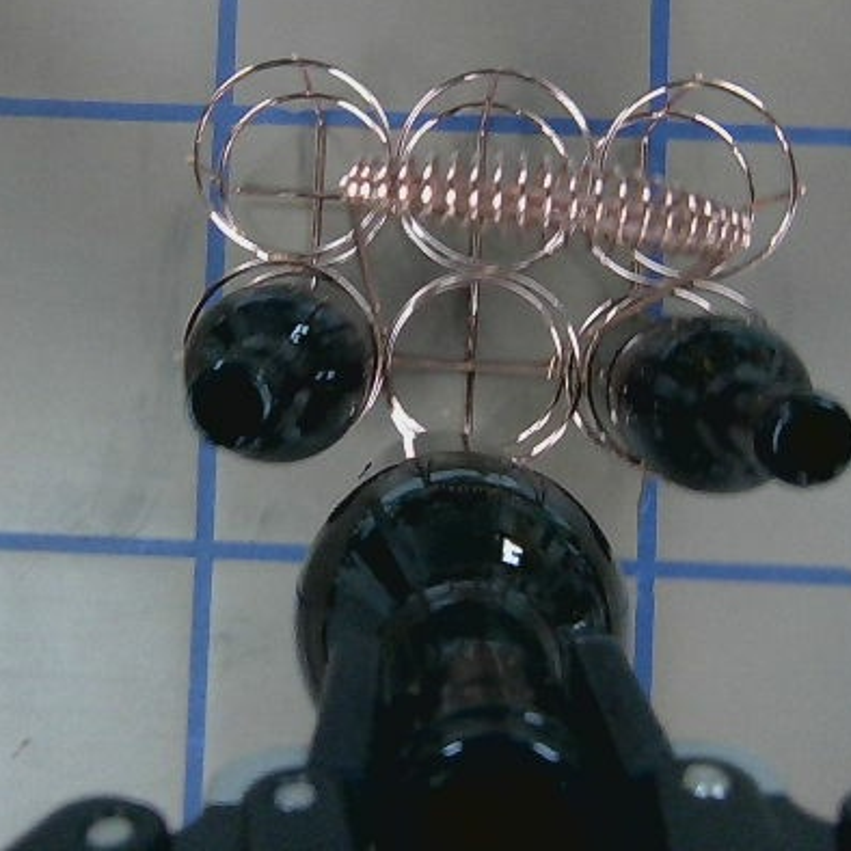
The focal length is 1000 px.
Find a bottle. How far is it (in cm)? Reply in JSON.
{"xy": [713, 402], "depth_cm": 35.7}
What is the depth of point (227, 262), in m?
0.545
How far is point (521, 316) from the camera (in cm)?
54.0
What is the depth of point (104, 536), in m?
0.542
